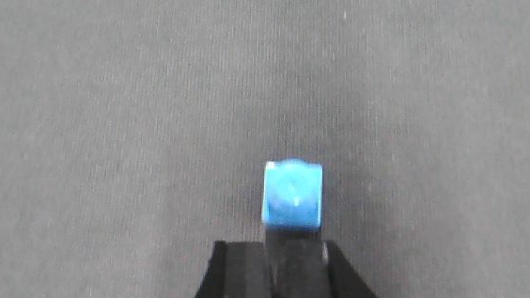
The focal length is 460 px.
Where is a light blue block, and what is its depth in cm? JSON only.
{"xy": [291, 202], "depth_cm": 24.6}
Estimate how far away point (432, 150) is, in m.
0.29
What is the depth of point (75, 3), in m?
0.32
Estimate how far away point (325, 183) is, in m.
0.29
